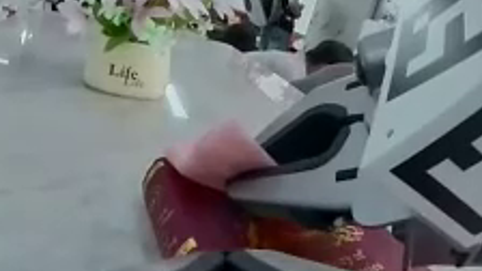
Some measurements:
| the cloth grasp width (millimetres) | 37 |
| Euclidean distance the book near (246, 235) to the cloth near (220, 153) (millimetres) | 53 |
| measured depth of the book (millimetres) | 189 |
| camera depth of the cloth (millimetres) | 197 |
